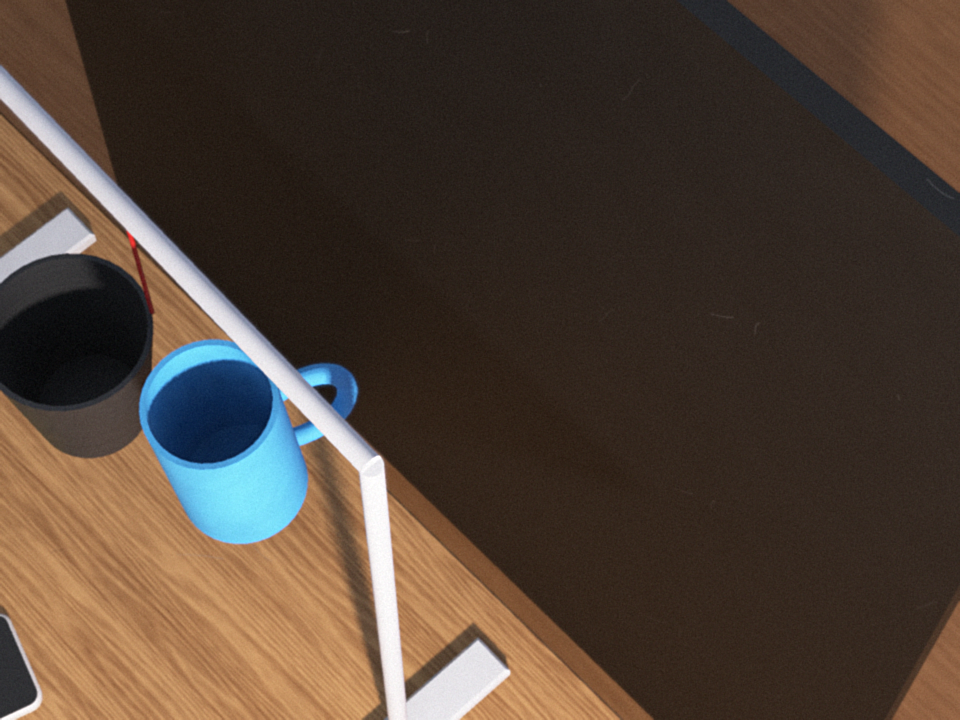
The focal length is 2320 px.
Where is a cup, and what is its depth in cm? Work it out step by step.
Pixel: (76, 351)
Edge pixels: (76, 253), (76, 456)
Apparent size = 456 - 253 = 203 px
True size ~ 11.5 cm
Distance = focal length * true size / apparent size = 2320 * 11.5 / 203 = 131.4 cm
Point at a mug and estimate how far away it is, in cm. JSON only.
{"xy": [220, 423], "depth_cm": 118.0}
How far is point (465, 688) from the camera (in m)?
1.46
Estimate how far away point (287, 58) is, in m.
1.83
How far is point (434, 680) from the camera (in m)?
1.47
